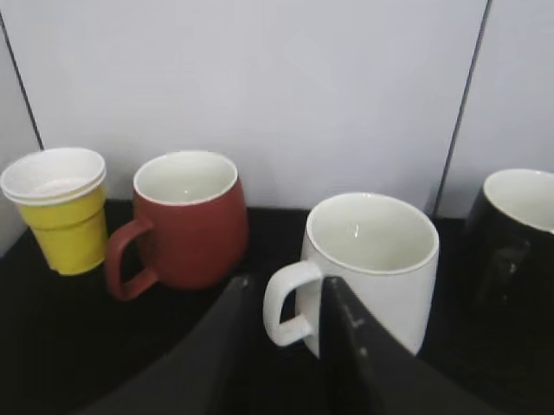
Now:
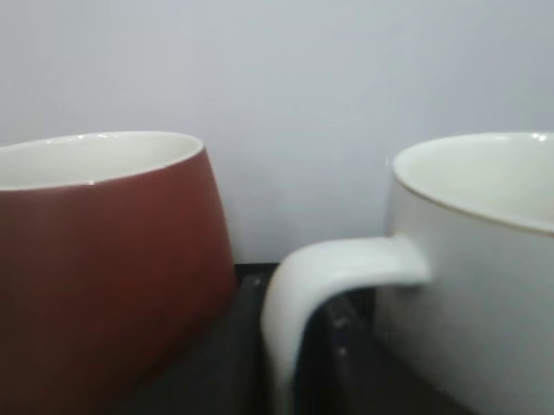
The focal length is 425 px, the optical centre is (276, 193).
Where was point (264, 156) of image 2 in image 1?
[264, 151]
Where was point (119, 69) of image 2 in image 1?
[183, 99]
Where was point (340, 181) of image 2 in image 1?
[307, 167]
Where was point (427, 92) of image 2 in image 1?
[359, 125]
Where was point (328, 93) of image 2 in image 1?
[303, 121]
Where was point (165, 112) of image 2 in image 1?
[208, 123]
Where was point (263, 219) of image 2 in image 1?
[262, 183]
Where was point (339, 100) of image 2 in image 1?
[309, 126]
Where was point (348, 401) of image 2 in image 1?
on the gripper
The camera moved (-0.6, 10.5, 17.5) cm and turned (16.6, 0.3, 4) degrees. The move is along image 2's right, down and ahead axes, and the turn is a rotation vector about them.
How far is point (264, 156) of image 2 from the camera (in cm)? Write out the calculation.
In image 1: (264, 151)
Lens distortion: small
Corrected for the turn = (264, 151) rotated by (-16.6, -0.3, -4) degrees = (263, 276)
Parallax in y = 276 - 156 = 120 px
Pixels from centre = 276 - 193 = 83 px
Depth = (focal length * move down - pixels from centre * move ahead) / parallax = (425 * 10.5 - 83 * 17.5) / 120 = (4462.5 - 1452.5) / 120 = 3010 / 120 = 25.1 cm
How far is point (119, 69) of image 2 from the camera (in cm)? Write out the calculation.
In image 1: (183, 99)
Lens distortion: small
Corrected for the turn = (183, 99) rotated by (-16.6, -0.3, -4) degrees = (180, 230)
Parallax in y = 230 - 69 = 161 px
Pixels from centre = 230 - 193 = 37 px
Depth = (focal length * move down - pixels from centre * move ahead) / parallax = (425 * 10.5 - 37 * 17.5) / 161 = (4462.5 - 647.5) / 161 = 3815 / 161 = 23.7 cm
